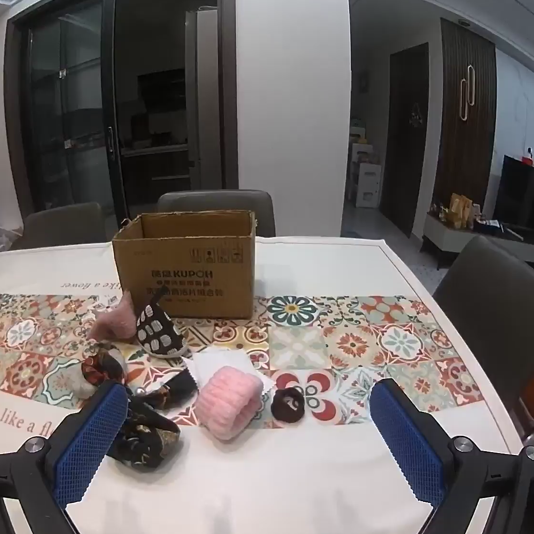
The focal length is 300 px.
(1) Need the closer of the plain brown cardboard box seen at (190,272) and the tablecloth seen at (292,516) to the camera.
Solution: the tablecloth
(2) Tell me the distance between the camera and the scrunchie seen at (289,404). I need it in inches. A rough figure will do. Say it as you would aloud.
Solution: fourteen inches
